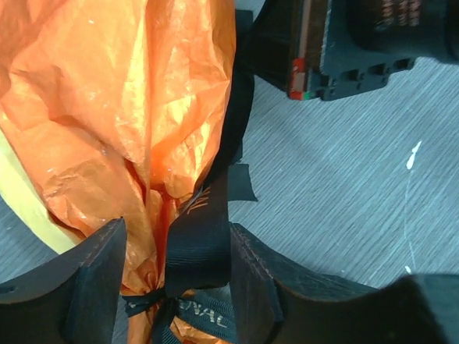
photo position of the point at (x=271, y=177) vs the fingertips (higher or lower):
higher
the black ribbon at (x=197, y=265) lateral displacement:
1 centimeter right
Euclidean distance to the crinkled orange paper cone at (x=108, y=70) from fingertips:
7 centimeters
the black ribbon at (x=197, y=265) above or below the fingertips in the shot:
below
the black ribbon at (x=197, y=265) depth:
13 centimeters
